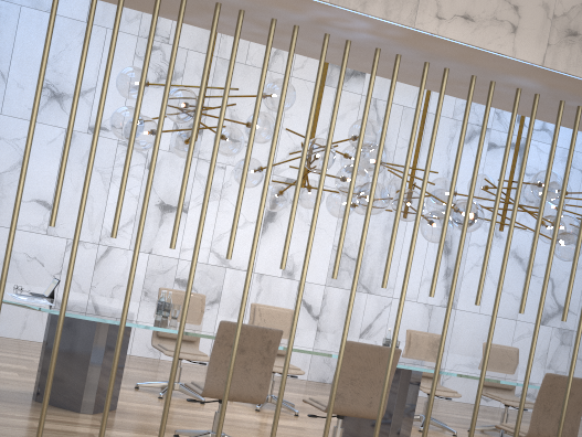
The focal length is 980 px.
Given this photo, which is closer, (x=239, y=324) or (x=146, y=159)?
(x=239, y=324)

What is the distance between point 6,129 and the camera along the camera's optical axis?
11.0 metres

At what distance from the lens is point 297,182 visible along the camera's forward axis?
4.04 metres

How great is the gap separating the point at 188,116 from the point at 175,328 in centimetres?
163

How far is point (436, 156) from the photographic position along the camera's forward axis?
13200 mm

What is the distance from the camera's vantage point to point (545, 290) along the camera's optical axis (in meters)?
4.53

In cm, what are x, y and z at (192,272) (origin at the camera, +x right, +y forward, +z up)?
(-39, 388, -21)

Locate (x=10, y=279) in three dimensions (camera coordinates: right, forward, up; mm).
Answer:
(-3221, 11099, -702)

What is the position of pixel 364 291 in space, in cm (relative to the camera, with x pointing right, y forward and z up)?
(97, 1287, -97)

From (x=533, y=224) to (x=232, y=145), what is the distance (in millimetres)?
6475

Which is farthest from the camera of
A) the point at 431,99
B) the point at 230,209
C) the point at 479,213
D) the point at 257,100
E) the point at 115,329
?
the point at 431,99

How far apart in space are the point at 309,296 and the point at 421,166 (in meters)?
2.32

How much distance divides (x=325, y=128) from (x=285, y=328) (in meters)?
3.80

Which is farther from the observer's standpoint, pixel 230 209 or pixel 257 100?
pixel 230 209

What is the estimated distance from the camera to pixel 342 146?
1266 centimetres

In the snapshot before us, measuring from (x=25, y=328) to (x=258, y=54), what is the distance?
14.3ft

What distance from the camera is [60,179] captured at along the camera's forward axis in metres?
3.66

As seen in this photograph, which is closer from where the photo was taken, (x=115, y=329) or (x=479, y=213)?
(x=115, y=329)

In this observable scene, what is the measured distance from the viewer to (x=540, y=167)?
13.8 metres

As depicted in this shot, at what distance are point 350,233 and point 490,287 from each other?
2289mm

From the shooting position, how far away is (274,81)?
8247mm

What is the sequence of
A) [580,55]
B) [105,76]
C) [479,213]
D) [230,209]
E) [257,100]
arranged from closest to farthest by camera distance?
1. [105,76]
2. [257,100]
3. [580,55]
4. [479,213]
5. [230,209]

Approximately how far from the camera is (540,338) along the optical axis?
13962mm
